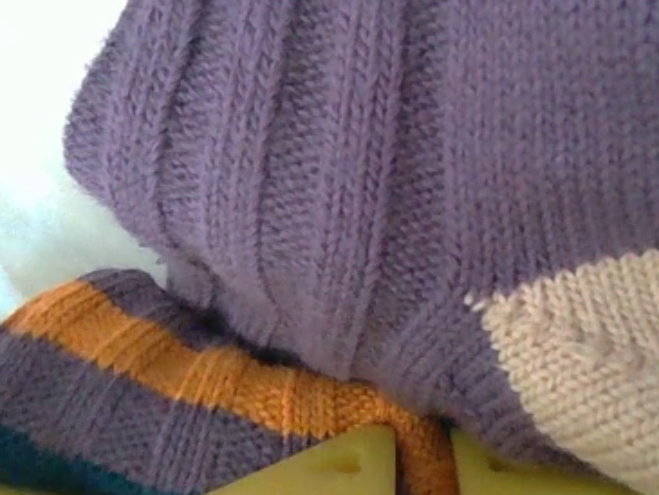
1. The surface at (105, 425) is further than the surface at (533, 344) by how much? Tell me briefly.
Roughly 2.7 cm.
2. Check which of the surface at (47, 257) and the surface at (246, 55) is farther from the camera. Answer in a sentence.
The surface at (47, 257), it's more distant.
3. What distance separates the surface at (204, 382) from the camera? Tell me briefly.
Roughly 9.6 cm from the viewpoint.
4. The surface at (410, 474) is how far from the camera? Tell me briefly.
8.3 cm.
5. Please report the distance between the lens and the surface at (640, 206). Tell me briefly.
Close to 5.8 cm.
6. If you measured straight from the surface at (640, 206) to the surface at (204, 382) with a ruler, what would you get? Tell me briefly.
Around 6.0 cm, point to point.
